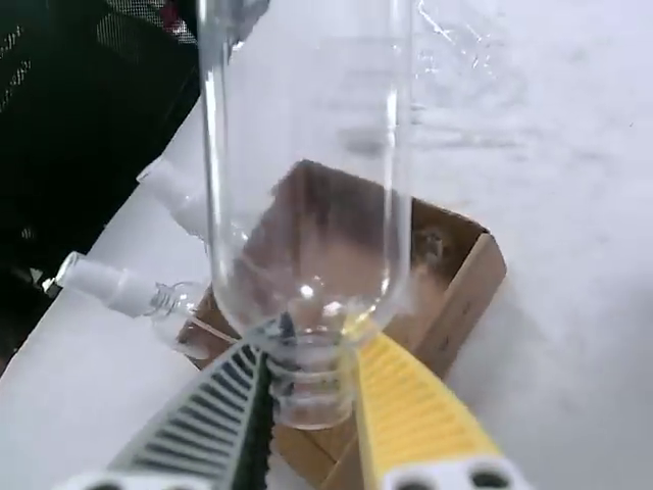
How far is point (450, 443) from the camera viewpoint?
92 millimetres

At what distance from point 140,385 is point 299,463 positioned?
14.9 centimetres

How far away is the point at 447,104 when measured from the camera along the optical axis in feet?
1.08

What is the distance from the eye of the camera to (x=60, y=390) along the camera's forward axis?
377mm

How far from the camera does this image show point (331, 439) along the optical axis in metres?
0.26

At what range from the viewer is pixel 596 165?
0.27 m

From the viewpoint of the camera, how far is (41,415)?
37.3cm

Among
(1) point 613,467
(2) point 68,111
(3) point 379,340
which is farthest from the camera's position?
(2) point 68,111

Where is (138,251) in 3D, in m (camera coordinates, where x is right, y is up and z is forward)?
(-0.153, -0.010, 0.395)

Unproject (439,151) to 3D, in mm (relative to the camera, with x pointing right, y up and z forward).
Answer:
(83, 60, 318)

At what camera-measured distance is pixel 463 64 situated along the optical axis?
0.34m

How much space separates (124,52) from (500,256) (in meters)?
0.46

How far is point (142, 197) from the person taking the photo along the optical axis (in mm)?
422

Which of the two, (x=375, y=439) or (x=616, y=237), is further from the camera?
(x=616, y=237)

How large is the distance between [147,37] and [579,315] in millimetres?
505

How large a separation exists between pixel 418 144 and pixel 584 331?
0.516ft

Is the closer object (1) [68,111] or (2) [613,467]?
(2) [613,467]

